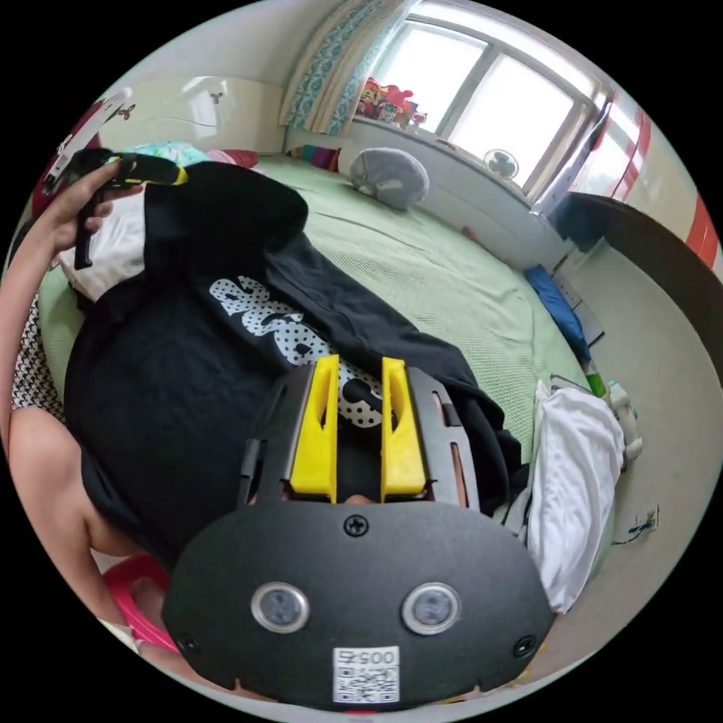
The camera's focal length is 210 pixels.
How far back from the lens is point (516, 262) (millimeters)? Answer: 1023 millimeters.
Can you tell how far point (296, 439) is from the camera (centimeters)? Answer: 7.2 centimeters.
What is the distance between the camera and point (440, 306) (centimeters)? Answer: 35.7 centimeters.
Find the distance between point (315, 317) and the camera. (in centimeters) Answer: 21.8 centimeters.
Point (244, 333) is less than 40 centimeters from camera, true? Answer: Yes.
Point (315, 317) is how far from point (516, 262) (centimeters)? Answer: 142.4 centimeters.
